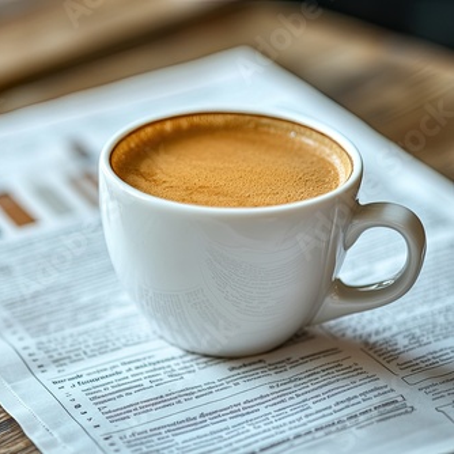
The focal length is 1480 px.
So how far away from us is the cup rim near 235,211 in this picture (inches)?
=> It's 18.0 inches away.
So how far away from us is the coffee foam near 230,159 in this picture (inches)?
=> Somewhere near 19.9 inches.
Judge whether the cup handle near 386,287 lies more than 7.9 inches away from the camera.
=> Yes
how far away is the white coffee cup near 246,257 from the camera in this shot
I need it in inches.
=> Its depth is about 18.3 inches.
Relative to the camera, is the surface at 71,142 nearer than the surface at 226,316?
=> No
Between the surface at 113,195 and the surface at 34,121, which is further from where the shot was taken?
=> Farther: the surface at 34,121
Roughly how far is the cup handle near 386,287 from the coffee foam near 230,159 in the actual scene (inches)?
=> Roughly 2.7 inches.
